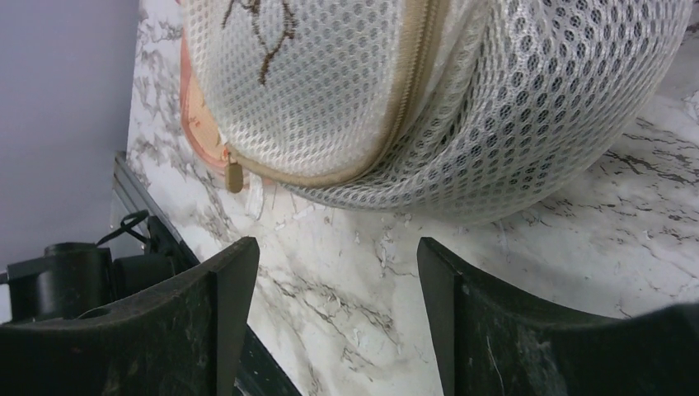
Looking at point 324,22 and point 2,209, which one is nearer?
point 324,22

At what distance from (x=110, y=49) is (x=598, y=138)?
0.63m

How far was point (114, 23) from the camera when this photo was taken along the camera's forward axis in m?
0.51

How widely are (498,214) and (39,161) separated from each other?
0.66m

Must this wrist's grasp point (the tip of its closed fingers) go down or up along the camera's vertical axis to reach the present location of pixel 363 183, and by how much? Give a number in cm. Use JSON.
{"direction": "up", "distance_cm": 2.5}

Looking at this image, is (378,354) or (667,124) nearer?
(667,124)

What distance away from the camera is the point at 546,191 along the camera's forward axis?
13.1 cm

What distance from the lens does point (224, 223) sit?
0.36 meters

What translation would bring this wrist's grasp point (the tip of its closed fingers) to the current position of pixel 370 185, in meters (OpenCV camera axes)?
(0.014, -0.024, -0.018)

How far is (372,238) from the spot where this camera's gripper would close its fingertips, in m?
0.08

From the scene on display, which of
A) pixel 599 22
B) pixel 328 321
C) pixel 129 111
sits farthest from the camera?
pixel 129 111

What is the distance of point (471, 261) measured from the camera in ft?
0.60

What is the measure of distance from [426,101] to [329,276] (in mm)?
180

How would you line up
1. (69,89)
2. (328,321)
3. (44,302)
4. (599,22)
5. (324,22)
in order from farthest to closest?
(69,89) → (44,302) → (328,321) → (324,22) → (599,22)

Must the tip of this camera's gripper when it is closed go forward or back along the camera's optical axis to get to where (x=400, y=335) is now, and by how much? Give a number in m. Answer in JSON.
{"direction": "forward", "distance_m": 0.068}

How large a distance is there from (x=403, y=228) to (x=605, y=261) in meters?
0.10

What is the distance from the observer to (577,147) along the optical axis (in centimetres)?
11.1

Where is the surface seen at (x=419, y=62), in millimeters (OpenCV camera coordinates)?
(18, -37, 95)

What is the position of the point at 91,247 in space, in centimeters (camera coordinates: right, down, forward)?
(-27.1, 4.8, 36.8)

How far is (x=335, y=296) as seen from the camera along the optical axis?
0.25 meters

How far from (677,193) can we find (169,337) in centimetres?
16.9

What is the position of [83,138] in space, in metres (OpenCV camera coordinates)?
(-0.423, -0.098, 0.556)

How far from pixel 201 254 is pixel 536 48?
1.284ft

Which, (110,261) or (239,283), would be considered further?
(110,261)

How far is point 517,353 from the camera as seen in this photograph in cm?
6.1

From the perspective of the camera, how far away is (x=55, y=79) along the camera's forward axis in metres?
0.50

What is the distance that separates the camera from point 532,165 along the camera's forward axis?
0.12 m
